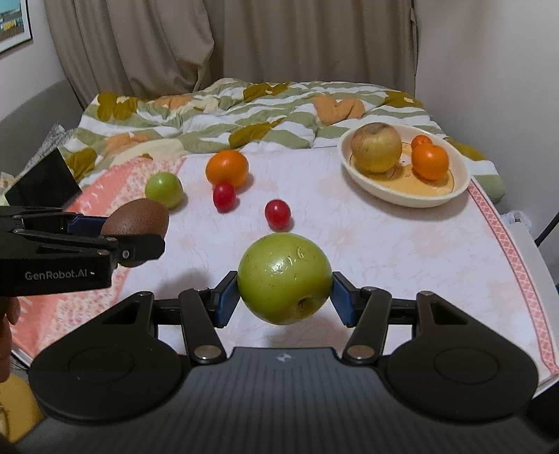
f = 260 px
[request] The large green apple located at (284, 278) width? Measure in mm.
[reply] Around 46 mm across.
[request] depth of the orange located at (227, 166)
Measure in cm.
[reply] The camera is 33.1 cm from the orange located at (227, 166).
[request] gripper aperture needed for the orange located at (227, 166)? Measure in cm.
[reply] I'd say 5.7 cm.
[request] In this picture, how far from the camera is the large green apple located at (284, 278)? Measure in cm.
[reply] 11.4 cm, roughly.
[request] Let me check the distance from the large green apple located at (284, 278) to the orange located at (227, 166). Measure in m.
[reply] My estimate is 0.246 m.
